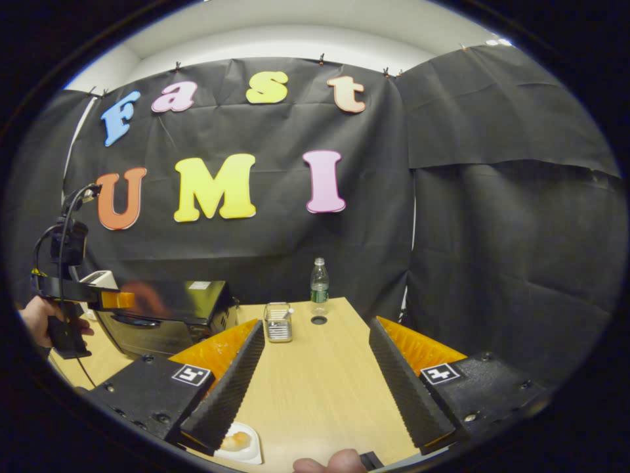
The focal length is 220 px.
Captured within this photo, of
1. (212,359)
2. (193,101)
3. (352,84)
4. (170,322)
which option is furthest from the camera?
(352,84)

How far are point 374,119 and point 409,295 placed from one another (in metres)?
1.042

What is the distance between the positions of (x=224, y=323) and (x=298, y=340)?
220 millimetres

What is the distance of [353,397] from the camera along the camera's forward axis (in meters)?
0.302

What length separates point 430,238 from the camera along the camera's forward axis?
86.0 centimetres

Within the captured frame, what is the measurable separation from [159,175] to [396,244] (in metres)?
1.157

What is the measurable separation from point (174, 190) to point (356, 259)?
878 mm

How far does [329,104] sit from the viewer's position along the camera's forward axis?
83.4 centimetres

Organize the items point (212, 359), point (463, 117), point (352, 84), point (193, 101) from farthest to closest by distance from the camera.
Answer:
point (352, 84) → point (193, 101) → point (463, 117) → point (212, 359)

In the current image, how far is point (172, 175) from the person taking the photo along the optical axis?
71.0cm

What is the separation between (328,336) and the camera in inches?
21.50

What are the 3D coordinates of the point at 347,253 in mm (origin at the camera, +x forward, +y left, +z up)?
(931, -145, -85)

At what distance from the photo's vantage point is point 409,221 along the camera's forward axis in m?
0.956

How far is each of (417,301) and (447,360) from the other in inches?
39.93

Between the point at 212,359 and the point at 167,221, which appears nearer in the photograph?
the point at 212,359

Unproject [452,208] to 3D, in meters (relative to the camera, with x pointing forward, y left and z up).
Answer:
(0.719, -0.561, 0.133)

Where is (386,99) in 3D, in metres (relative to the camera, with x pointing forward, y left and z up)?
(0.863, -0.388, 0.852)

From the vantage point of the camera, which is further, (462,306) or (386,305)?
(386,305)

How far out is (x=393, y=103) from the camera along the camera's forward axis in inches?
34.12

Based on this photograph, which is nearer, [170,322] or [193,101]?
[170,322]

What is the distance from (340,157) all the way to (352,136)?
0.140 m

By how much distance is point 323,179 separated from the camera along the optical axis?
867mm

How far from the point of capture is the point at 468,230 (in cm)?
64.3
